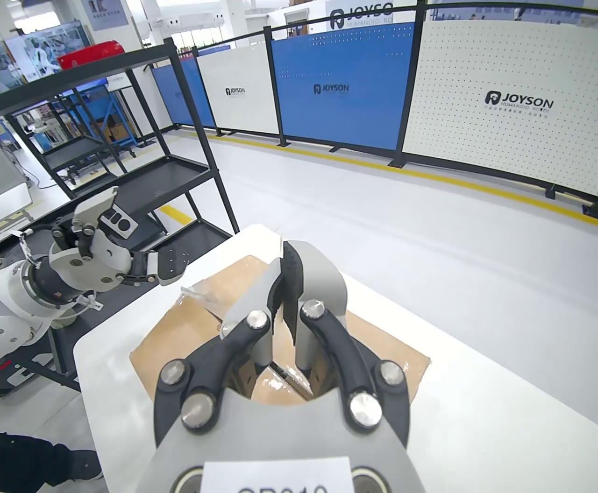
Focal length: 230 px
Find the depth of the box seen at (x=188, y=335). Approximately 30.9 centimetres.
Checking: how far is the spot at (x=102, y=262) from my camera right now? Approximately 24.9 centimetres.
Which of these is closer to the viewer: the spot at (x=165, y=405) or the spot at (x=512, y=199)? Going with the spot at (x=165, y=405).
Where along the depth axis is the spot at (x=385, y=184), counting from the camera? It's 188.3 centimetres away.
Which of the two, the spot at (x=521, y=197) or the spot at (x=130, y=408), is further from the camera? My answer is the spot at (x=521, y=197).
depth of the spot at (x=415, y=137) Roughly 192.3 centimetres.
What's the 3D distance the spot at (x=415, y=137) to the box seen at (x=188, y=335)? Best guess: 228.2 centimetres.
